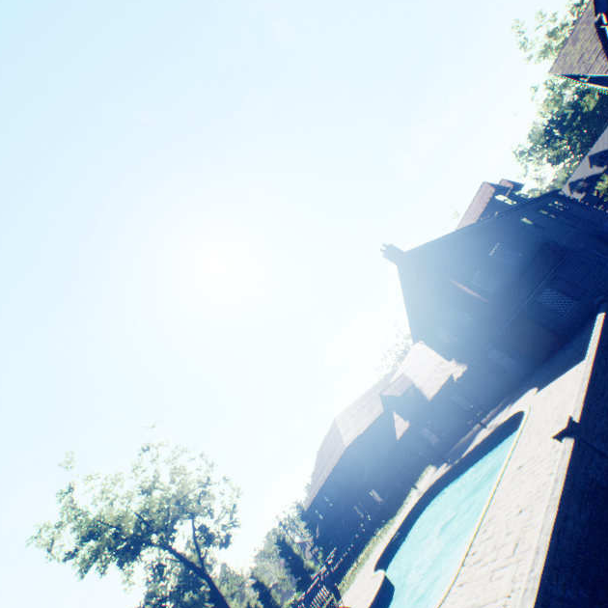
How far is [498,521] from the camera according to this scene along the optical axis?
8523 millimetres

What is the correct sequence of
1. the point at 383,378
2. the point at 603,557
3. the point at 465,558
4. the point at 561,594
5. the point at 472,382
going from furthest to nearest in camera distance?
the point at 383,378, the point at 472,382, the point at 465,558, the point at 603,557, the point at 561,594

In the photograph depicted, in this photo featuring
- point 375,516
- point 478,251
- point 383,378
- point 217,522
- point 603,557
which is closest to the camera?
point 603,557

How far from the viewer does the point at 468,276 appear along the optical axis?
20290 mm

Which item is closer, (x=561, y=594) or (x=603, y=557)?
(x=561, y=594)

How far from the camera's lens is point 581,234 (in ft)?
65.3

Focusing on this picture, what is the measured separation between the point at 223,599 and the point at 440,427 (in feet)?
83.6

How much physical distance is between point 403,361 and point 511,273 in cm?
1571

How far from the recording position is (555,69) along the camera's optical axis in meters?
22.2

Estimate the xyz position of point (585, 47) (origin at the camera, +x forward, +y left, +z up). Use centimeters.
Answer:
(1990, -1816, 1651)

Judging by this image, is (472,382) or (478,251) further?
(472,382)

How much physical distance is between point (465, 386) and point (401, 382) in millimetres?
7154

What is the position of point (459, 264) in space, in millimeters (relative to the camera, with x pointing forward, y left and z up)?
(20461, -10369, 2597)

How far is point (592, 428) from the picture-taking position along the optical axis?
6561 millimetres

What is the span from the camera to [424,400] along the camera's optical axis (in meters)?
25.9

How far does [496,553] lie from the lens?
24.3 ft

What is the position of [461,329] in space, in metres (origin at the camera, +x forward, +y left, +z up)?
(21.70, -11.13, -1.79)

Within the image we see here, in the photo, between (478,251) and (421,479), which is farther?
(421,479)

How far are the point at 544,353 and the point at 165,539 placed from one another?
35.3 metres

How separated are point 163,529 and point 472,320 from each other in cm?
3143

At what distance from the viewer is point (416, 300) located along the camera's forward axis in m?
23.5

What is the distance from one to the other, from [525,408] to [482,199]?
16.8 meters

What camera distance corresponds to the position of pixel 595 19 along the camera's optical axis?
35.2 ft
